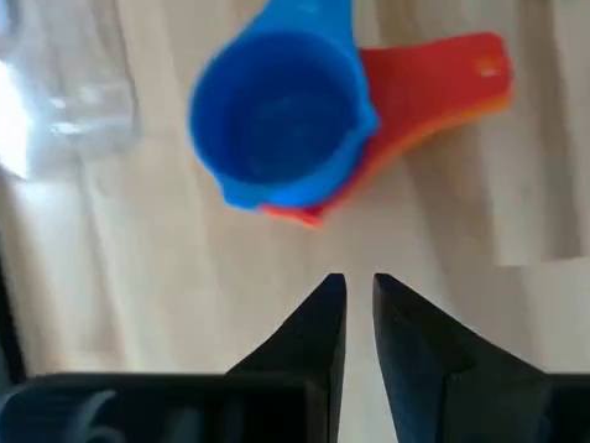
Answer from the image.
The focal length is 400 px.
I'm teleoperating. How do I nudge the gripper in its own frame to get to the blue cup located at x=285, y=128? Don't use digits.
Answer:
Left three centimetres, up three centimetres, forward ten centimetres.
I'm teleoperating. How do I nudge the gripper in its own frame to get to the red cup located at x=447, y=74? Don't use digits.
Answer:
Right four centimetres, up six centimetres, forward nine centimetres.
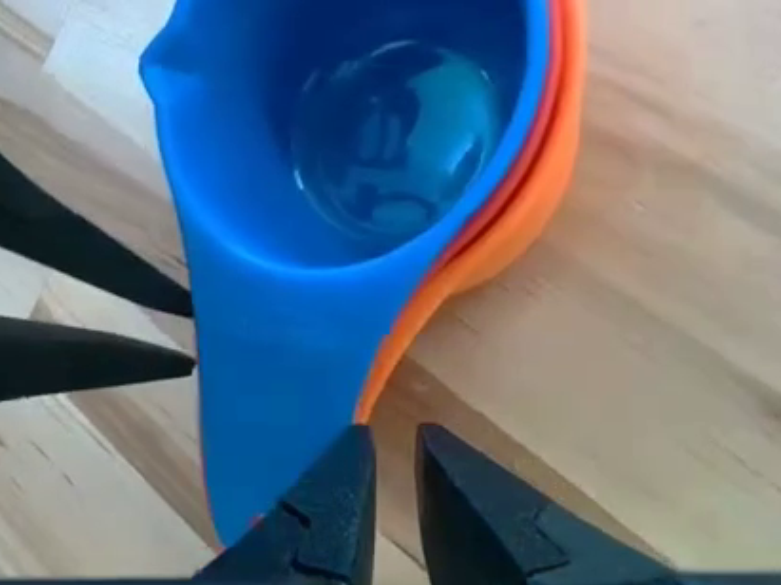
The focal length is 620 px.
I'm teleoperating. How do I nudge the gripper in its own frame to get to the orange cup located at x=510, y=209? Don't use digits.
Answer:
Right two centimetres, up four centimetres, forward one centimetre.
